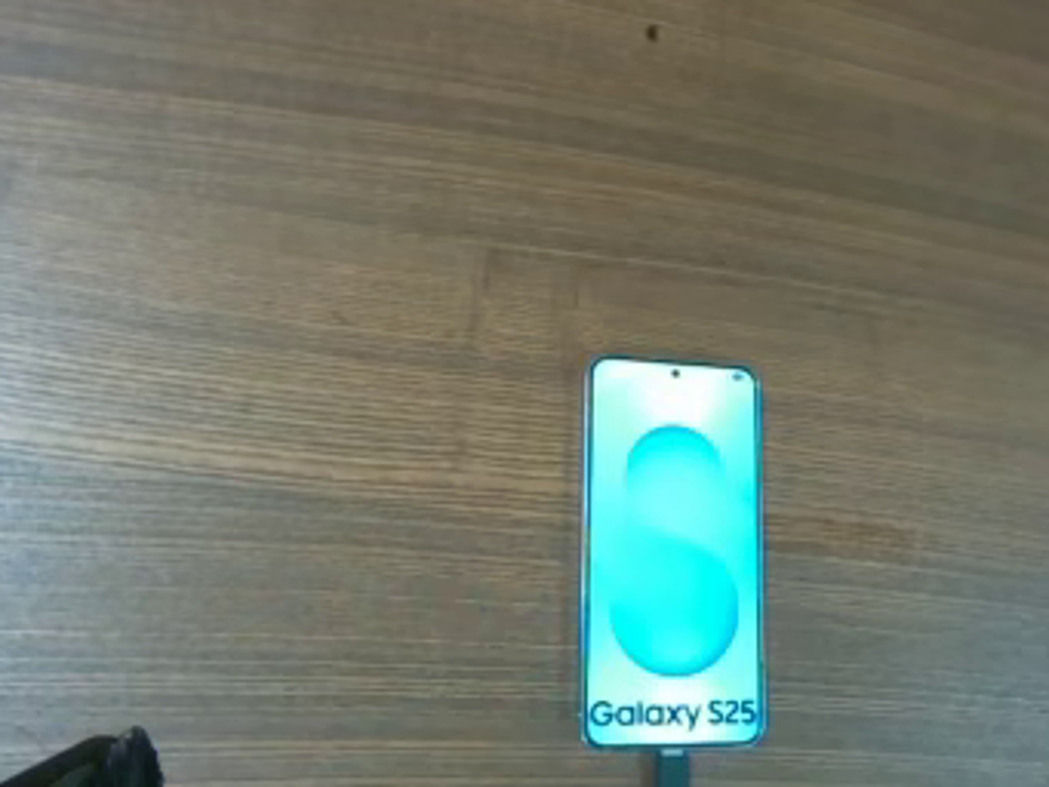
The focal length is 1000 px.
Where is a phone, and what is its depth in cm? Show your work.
Pixel: (672, 579)
Endpoints: (673, 364), (673, 745)
Apparent size = 745 - 364 = 381 px
True size ~ 14.4 cm
Depth = focal length * true size / apparent size = 1000 * 14.4 / 381 = 37.8 cm
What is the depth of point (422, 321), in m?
0.372
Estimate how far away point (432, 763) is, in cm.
34.5
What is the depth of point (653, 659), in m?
0.370
